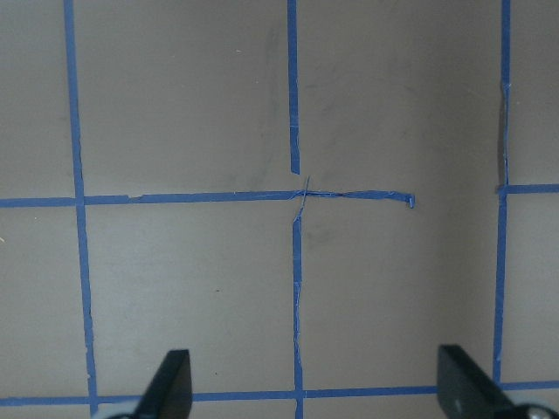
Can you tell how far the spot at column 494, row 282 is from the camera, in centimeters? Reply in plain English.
In camera coordinates, the spot at column 494, row 282 has a depth of 47.5 centimeters.

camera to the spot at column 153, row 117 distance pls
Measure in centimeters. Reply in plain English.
Along the camera's viewing axis, the spot at column 153, row 117 is 45.0 centimeters out.

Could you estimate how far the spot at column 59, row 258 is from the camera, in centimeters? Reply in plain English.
Looking through the camera, the spot at column 59, row 258 is about 46.4 centimeters away.

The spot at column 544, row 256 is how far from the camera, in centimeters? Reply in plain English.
The depth of the spot at column 544, row 256 is 47.2 centimeters.

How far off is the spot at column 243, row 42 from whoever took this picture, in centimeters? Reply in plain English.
In this image, the depth of the spot at column 243, row 42 is roughly 44.3 centimeters.

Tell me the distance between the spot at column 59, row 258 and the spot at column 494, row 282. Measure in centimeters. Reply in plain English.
The direct distance between the spot at column 59, row 258 and the spot at column 494, row 282 works out to 50.5 centimeters.

